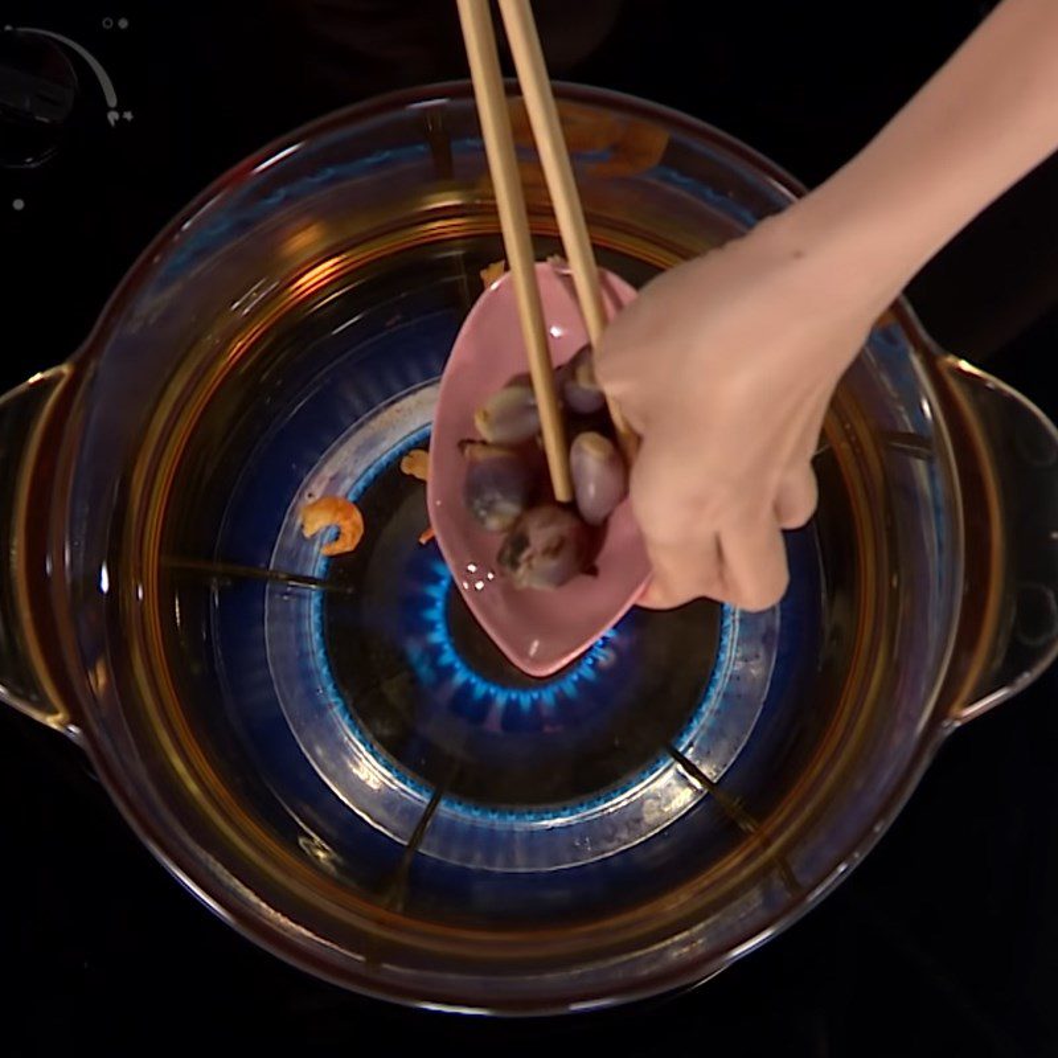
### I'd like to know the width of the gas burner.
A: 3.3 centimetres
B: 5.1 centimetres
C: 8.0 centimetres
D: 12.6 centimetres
D

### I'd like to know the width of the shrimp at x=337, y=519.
1.5 centimetres

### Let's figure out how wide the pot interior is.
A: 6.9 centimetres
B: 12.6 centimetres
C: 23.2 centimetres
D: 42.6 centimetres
C

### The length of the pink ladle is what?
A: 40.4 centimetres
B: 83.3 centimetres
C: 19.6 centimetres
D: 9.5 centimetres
D

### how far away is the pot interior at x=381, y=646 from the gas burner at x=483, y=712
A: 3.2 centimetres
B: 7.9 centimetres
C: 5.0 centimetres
A

